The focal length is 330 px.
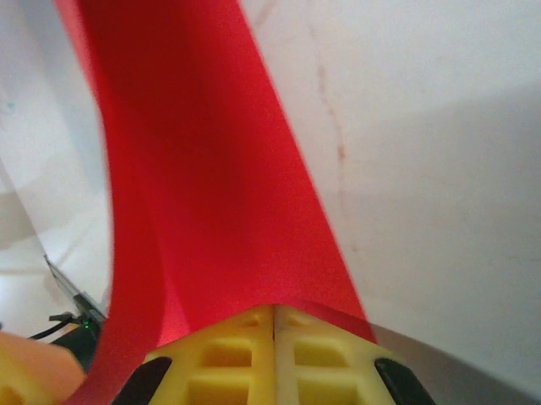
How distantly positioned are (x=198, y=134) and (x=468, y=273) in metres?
0.081

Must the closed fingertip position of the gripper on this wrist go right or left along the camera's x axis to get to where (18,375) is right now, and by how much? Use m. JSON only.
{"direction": "left", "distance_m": 0.061}

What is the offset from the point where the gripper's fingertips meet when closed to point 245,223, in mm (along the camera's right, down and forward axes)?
(-9, -27, 10)

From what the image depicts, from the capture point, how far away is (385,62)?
5.7 centimetres

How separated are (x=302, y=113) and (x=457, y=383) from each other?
0.068 meters

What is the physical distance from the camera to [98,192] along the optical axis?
211mm

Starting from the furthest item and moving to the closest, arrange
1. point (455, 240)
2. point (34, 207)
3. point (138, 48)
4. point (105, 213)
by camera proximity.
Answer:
point (34, 207)
point (105, 213)
point (138, 48)
point (455, 240)

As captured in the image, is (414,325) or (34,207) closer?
(414,325)

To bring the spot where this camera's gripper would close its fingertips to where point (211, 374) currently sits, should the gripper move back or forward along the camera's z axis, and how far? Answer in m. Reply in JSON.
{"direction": "back", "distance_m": 0.035}

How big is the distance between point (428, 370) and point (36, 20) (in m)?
0.228

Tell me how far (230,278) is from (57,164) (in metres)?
0.223

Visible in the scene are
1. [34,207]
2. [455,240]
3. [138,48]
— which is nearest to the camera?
[455,240]

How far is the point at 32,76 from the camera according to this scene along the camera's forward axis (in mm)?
219

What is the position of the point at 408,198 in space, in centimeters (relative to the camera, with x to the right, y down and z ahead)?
(2.7, -0.1, 6.4)

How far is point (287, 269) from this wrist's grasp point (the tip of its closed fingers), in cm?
1.5

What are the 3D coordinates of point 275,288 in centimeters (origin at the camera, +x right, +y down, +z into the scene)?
(0.2, 2.7, 10.4)

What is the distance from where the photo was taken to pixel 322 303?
92 millimetres

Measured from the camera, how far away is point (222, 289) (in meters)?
0.123

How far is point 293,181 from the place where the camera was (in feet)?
0.276

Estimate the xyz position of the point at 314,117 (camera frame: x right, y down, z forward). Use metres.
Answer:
(0.010, -0.018, 0.072)

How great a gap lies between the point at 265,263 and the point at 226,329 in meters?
0.032

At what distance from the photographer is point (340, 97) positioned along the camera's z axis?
0.216ft

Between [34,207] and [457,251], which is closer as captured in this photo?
[457,251]

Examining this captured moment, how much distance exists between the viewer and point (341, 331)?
0.246ft

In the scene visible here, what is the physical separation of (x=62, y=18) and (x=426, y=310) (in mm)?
182

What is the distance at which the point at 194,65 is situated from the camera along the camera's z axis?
0.093m

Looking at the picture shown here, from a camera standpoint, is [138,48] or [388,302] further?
[138,48]
